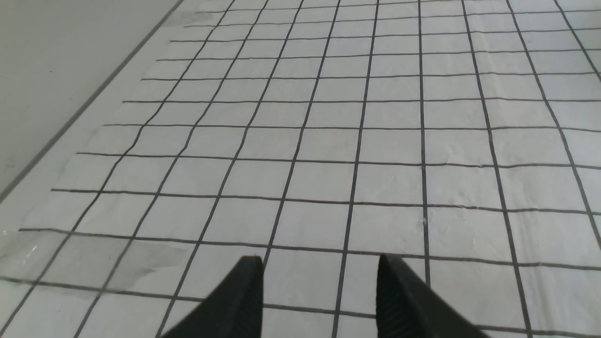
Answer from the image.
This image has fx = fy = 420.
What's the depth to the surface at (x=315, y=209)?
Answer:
Approx. 10.7 in.
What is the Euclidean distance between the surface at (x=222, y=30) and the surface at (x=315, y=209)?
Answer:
Approx. 12.0 in.
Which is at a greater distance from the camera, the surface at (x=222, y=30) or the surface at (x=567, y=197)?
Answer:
The surface at (x=222, y=30).
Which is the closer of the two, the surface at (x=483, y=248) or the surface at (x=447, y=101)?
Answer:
The surface at (x=483, y=248).
